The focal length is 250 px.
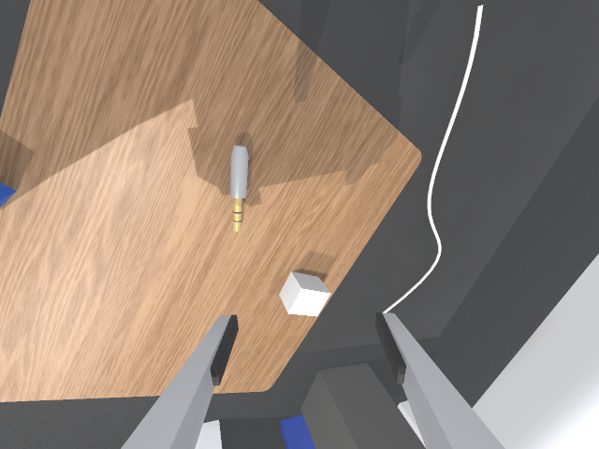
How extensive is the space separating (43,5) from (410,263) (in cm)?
37.7

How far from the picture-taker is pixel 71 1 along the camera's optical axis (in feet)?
0.401

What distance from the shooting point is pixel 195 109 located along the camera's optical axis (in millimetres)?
161

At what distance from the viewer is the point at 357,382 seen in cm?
168.7

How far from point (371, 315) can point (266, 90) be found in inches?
12.09

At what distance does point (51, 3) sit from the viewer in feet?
0.394

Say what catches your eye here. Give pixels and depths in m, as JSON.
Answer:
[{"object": "block", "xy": [303, 295], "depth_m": 0.234}, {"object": "plug", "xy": [239, 182], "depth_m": 0.181}]

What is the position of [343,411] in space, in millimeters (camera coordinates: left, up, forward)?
(-258, -1107, 1463)

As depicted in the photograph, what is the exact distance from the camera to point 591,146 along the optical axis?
180.4 centimetres

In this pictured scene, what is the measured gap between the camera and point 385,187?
0.253 meters

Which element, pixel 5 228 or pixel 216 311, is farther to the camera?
pixel 216 311

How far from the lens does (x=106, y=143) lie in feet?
0.496

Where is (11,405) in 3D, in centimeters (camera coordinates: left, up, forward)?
(110.9, -69.8, 95.1)

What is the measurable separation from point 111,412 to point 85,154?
1555mm

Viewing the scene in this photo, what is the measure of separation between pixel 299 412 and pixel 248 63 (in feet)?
7.327

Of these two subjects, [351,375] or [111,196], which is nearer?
[111,196]

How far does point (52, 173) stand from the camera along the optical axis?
0.148m

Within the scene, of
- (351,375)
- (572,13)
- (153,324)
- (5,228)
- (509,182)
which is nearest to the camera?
(5,228)
